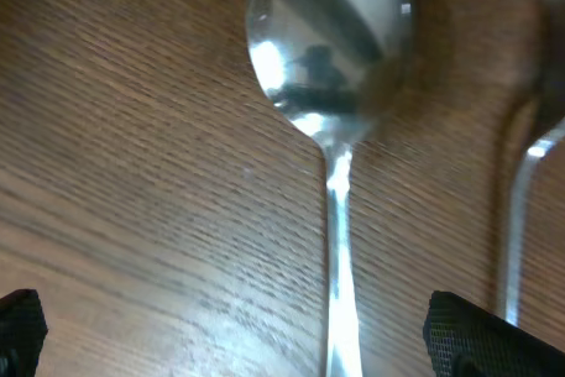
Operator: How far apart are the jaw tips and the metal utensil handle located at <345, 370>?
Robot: 3.2 inches
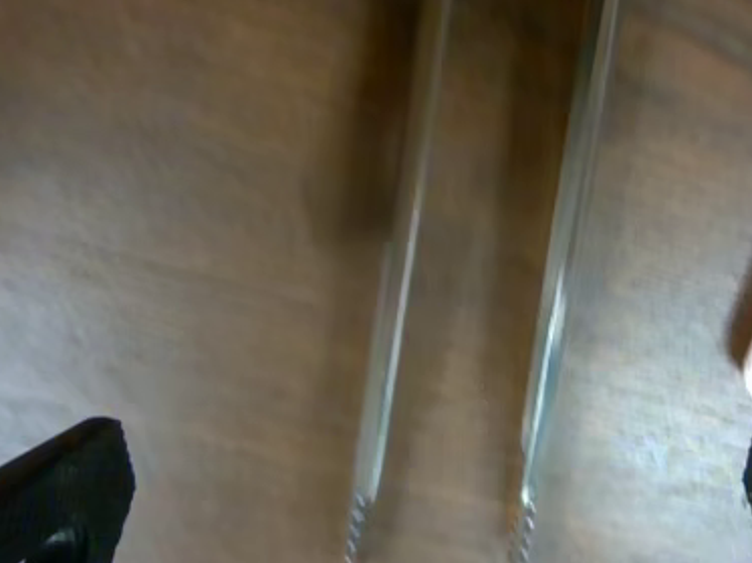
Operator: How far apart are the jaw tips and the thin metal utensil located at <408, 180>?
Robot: 1.8 inches
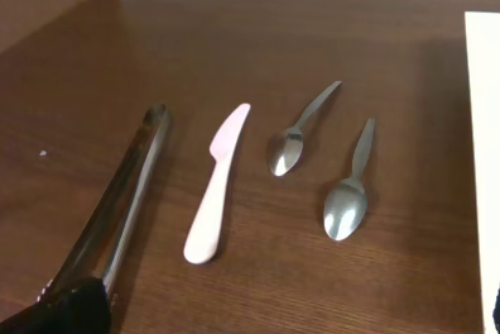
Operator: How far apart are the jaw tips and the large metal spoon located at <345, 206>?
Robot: 7.1 inches
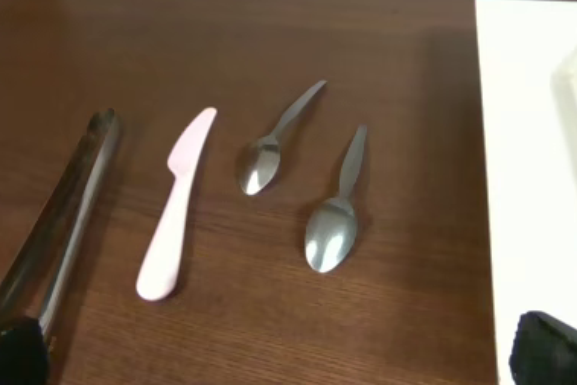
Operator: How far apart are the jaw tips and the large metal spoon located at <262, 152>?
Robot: 9.4 inches
